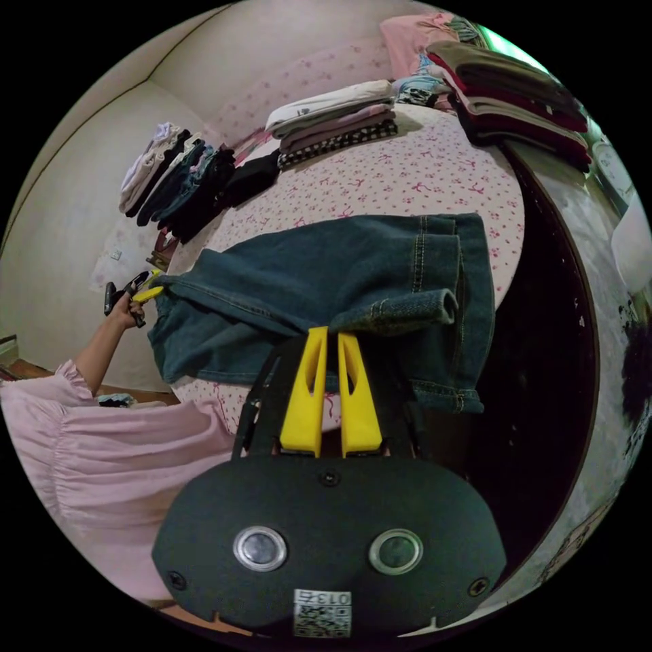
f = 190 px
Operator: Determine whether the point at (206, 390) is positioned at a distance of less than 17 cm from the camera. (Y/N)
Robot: N
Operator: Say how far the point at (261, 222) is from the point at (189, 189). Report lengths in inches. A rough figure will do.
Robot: 17
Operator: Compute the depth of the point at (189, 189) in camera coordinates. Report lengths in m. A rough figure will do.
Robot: 0.49
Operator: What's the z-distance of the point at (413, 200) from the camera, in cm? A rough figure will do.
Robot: 27
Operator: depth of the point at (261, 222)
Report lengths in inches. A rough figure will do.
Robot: 17
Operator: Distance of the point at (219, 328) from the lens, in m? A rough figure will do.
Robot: 0.35
